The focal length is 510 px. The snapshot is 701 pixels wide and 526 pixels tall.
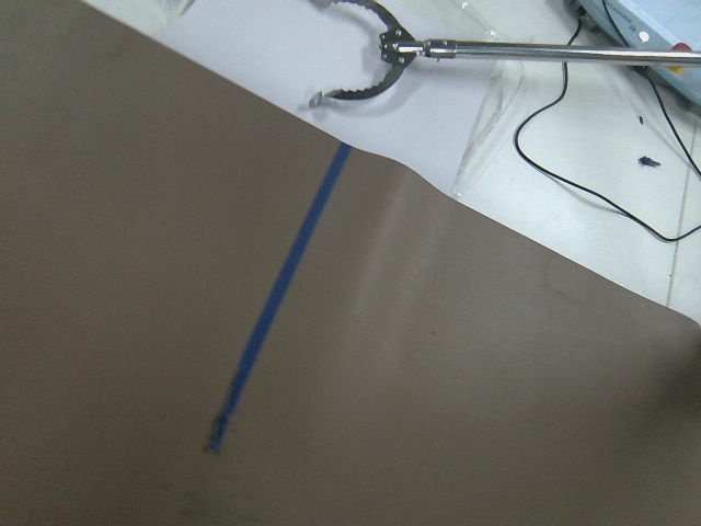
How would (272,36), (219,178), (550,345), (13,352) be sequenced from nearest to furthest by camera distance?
(13,352)
(219,178)
(550,345)
(272,36)

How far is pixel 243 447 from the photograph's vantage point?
34.0cm

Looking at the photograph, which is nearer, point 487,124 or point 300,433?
point 300,433

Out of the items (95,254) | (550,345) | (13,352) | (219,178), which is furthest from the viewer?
(550,345)

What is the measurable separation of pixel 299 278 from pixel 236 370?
81 mm

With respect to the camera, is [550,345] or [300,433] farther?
[550,345]

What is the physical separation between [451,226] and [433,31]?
0.31 meters

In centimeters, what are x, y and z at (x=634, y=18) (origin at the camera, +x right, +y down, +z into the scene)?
(37.3, -32.6, 66.6)

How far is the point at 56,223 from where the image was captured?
1.158 feet

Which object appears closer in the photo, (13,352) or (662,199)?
(13,352)

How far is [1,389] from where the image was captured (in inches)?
12.45

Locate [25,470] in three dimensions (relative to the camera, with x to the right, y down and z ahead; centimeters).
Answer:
(-19.7, 12.4, 30.7)

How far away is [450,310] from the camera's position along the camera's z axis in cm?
40.7

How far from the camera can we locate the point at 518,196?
58.4 centimetres

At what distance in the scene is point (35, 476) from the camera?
307mm

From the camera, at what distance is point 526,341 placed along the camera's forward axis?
1.363 ft

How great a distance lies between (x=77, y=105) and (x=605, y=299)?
1.500 feet

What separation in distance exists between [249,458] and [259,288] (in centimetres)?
11.7

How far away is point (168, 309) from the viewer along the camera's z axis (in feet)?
1.16

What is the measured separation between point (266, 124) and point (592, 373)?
13.25 inches

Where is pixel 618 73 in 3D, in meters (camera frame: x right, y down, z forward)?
(0.360, -0.259, 0.685)

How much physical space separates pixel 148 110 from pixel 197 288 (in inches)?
5.81

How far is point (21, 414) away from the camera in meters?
0.32
